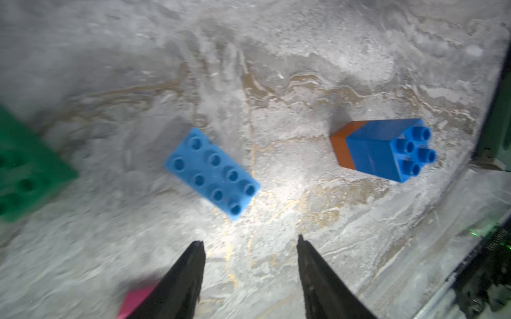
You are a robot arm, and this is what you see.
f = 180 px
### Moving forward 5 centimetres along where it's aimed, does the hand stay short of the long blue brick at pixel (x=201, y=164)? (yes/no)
No.

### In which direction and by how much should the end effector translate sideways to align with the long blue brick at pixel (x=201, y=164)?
Left by 3.3 centimetres.

